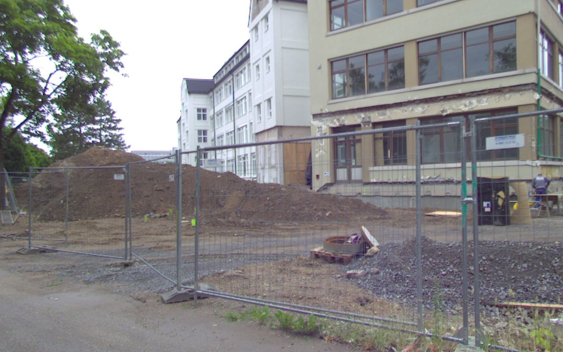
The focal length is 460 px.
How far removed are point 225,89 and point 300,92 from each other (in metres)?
34.0

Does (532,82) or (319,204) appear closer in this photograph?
(319,204)

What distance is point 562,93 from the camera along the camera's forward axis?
1043 inches

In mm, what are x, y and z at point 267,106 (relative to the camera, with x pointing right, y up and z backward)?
(-1359, 6381, -43289)

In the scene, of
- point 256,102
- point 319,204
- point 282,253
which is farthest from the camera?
point 256,102

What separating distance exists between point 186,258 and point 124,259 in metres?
1.30

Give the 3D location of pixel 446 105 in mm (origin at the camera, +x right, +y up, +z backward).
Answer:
(8697, 3606, -23787)

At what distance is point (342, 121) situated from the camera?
28.0 meters

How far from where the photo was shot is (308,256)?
9.56 metres

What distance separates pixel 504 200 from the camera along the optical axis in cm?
1379

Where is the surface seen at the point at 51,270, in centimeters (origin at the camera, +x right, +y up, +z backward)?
(-447, -180, -901)

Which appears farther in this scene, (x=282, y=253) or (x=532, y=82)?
(x=532, y=82)

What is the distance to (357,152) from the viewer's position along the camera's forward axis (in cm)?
3314

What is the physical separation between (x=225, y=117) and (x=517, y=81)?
55795 mm

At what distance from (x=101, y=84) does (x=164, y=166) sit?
551 cm

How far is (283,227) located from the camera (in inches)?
604

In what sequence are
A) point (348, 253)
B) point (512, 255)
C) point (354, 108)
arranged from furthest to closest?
point (354, 108) > point (348, 253) > point (512, 255)

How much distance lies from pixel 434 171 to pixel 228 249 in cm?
1630

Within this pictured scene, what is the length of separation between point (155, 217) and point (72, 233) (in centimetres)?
405

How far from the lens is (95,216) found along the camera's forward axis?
19356 mm

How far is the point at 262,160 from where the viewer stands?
149 ft

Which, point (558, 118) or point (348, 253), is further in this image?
point (558, 118)

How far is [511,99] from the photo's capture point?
71.1 ft
